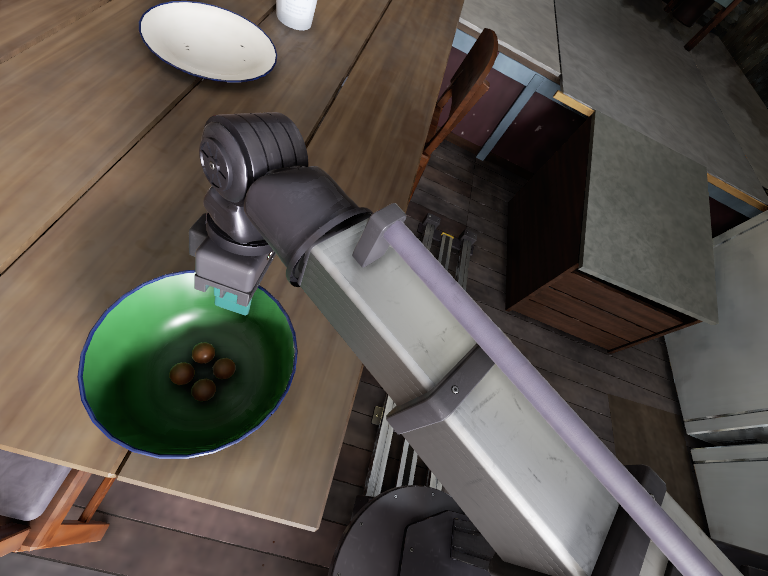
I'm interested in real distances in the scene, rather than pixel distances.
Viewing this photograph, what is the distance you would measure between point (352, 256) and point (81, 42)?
71.2 cm

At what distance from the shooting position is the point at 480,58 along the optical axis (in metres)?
1.181

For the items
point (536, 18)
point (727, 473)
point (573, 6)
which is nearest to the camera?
point (727, 473)

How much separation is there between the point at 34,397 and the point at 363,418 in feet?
3.081

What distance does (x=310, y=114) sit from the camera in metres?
0.696

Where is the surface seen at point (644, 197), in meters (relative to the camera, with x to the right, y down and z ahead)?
(1.066, -0.370, 1.441)

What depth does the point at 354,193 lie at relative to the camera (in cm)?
63.8

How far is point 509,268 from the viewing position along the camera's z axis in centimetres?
173.5

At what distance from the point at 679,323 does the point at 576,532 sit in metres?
1.665

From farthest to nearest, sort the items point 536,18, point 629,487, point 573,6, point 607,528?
point 573,6 → point 536,18 → point 607,528 → point 629,487

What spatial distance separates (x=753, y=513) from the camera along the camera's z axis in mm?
1317

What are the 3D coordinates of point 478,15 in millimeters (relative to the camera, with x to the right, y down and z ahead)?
(425, -1225, 1584)

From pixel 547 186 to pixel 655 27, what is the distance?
7.007 feet

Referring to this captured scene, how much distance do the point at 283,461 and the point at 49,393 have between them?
0.251 metres

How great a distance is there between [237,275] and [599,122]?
1.731m

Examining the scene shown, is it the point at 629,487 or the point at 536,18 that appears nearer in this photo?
the point at 629,487

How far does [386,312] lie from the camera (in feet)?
0.750

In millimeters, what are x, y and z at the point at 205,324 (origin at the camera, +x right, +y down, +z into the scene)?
(-219, 45, 433)

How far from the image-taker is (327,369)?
473 mm

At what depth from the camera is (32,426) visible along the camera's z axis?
1.142ft

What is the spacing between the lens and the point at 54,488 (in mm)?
536

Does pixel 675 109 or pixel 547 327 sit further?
pixel 675 109

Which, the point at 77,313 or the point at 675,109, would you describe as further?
the point at 675,109
